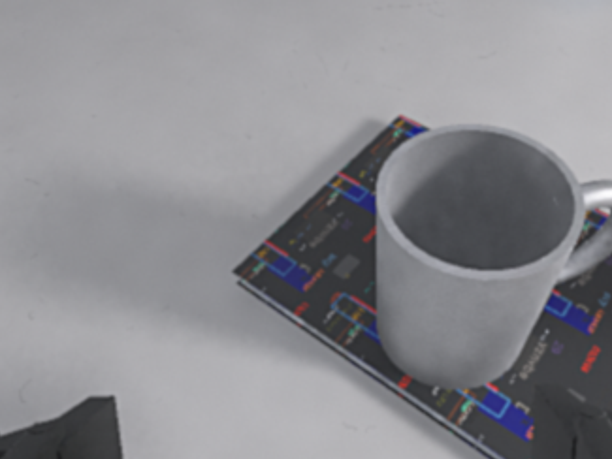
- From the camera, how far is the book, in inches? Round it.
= 9
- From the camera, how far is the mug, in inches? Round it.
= 9
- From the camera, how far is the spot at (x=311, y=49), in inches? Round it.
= 14
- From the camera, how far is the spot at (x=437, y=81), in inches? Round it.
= 14
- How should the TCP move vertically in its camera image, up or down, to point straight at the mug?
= up
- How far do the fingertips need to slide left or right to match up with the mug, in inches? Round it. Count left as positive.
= -2
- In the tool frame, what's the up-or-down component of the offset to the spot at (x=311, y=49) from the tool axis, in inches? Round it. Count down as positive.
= -5
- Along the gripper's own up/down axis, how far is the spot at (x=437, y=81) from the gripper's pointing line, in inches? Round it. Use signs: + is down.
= -5
